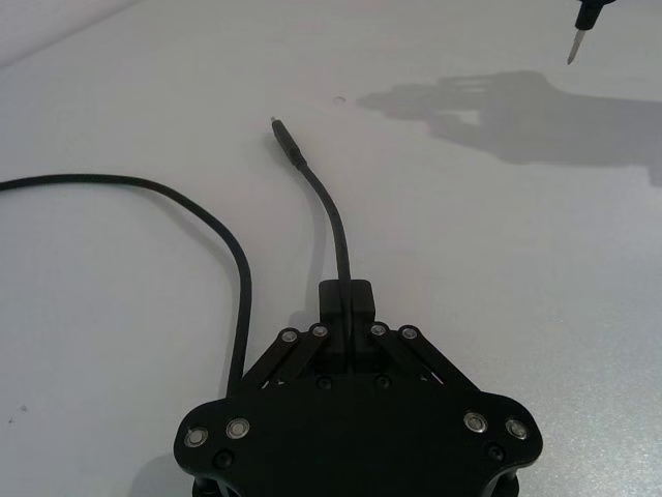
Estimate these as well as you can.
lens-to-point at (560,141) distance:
0.241 metres
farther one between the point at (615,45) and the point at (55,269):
the point at (615,45)
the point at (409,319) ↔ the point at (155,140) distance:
0.191 metres
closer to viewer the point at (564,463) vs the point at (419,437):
the point at (419,437)
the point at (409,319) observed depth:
0.171 metres
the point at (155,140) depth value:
0.253 metres
